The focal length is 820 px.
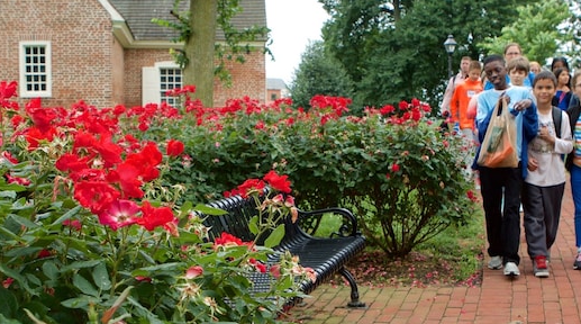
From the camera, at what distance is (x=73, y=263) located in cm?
168

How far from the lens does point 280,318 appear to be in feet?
18.6

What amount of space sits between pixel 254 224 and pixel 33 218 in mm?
748

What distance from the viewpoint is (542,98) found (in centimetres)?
690

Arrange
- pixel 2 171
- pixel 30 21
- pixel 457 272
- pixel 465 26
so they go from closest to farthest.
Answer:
pixel 2 171
pixel 457 272
pixel 30 21
pixel 465 26

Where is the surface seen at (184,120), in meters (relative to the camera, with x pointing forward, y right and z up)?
(7.45, -0.96, 0.37)

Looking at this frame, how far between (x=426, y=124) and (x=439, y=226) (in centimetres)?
104

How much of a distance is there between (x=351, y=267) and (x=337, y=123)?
1.33 meters

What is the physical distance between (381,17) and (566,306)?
135ft

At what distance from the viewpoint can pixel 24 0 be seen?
27932 millimetres

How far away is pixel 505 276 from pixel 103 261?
5606mm

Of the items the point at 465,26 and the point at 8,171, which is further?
the point at 465,26

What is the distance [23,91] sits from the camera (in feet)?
91.4

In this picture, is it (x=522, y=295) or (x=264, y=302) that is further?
(x=522, y=295)

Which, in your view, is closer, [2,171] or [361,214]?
[2,171]

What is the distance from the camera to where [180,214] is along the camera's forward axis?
1.97 meters

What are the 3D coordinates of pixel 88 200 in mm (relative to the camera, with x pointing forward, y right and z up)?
(1568, -390, -75)

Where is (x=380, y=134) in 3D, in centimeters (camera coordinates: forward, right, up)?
(688, 75, 23)

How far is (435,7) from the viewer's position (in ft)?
134

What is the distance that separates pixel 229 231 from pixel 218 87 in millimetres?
25046

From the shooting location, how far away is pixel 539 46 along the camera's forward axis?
31.1 metres

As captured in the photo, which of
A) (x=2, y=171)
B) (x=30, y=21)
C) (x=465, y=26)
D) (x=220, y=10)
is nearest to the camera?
(x=2, y=171)

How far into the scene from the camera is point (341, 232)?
22.4 feet
